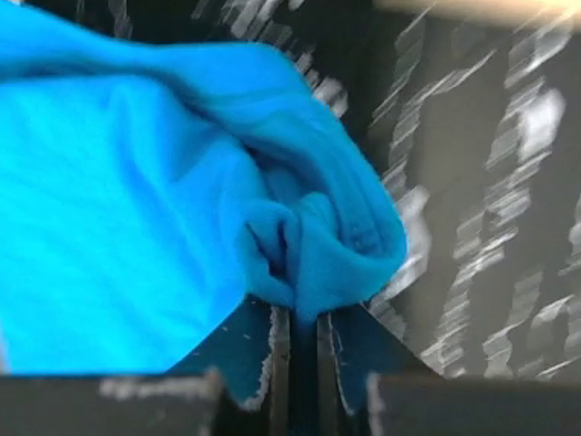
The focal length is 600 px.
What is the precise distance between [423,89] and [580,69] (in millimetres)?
75

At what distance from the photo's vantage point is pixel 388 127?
0.27 m

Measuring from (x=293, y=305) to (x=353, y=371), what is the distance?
0.099 ft

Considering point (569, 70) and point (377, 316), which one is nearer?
point (569, 70)

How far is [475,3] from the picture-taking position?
0.836 feet

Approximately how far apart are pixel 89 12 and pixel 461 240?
0.660ft

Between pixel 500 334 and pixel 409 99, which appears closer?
pixel 409 99

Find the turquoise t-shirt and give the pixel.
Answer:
(107, 200)

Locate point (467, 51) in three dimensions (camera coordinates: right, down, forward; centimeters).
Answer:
(7.9, -7.5, 26.2)

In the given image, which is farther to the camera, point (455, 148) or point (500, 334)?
point (500, 334)

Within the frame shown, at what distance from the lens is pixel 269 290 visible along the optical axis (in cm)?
11.3

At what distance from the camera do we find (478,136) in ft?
0.91

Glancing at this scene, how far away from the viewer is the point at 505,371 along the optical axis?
12.81 inches

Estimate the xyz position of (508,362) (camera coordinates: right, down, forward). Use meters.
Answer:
(0.119, 0.078, 0.324)

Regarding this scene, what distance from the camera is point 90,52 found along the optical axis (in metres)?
0.19

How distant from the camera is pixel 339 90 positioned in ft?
0.87

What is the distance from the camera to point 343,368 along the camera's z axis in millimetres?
81

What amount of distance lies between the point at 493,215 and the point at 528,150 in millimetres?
36
